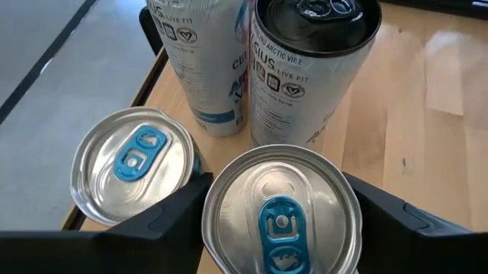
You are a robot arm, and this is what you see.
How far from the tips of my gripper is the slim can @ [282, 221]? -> approx. 1.0 inches
